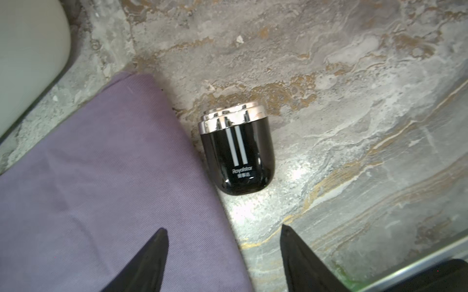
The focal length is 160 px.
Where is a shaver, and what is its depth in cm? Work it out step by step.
Location: (234, 128)
Endpoints: (230, 106), (247, 193)
Span in pixels = sqrt((247 - 230)^2 + (193 - 106)^2) = 89 px
Real span: about 6.6 cm
Depth = focal length * real span / span in pixels = 160 * 6.6 / 89 = 11.9 cm
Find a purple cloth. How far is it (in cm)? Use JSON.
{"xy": [111, 180], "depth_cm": 15.8}
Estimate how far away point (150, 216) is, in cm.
16.4
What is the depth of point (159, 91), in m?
0.142
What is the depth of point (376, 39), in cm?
13.0
